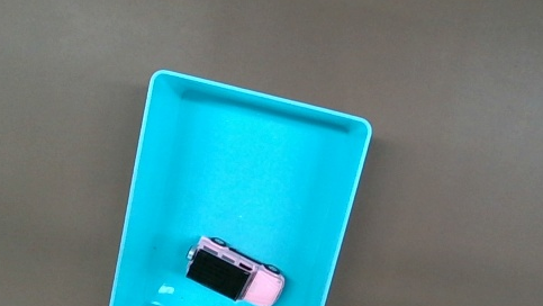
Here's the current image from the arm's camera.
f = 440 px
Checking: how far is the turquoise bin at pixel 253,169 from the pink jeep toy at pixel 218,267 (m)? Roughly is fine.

0.13 meters

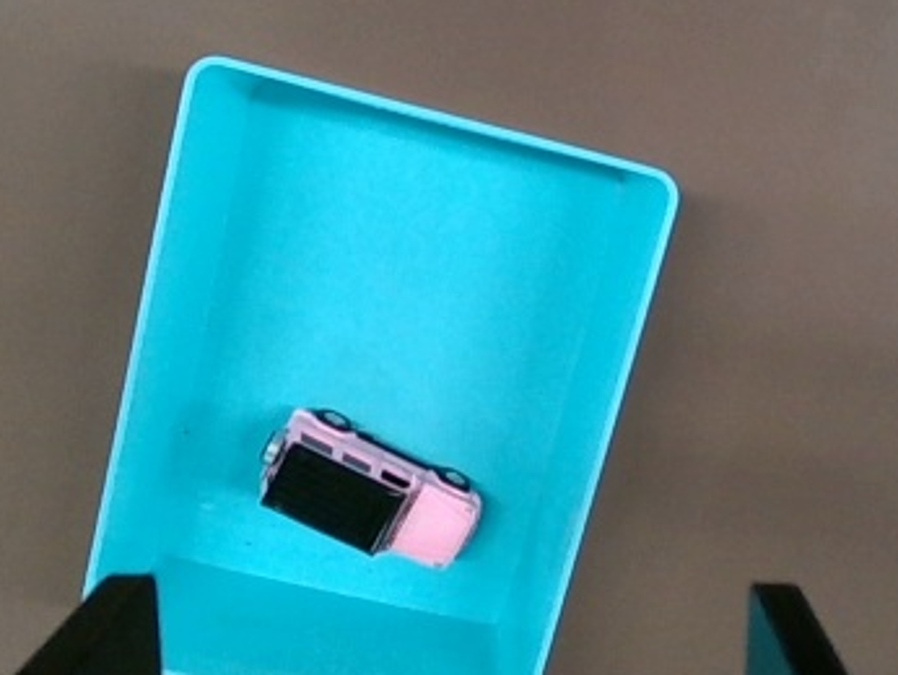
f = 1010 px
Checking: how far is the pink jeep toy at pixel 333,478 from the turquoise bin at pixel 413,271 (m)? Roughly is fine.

0.13 meters

